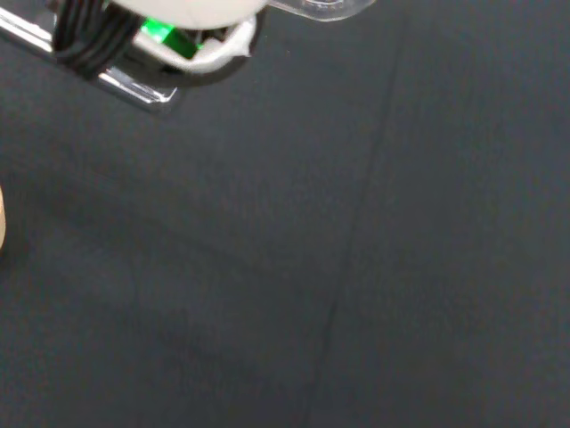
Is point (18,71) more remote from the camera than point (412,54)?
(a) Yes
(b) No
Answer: (b) No
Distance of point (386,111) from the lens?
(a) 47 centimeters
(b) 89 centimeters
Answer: (a) 47 centimeters
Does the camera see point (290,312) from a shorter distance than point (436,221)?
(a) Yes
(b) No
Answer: (a) Yes
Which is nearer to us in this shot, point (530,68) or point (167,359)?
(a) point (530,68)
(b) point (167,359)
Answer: (b) point (167,359)
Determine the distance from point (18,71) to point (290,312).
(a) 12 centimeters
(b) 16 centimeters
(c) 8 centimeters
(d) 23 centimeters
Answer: (d) 23 centimeters
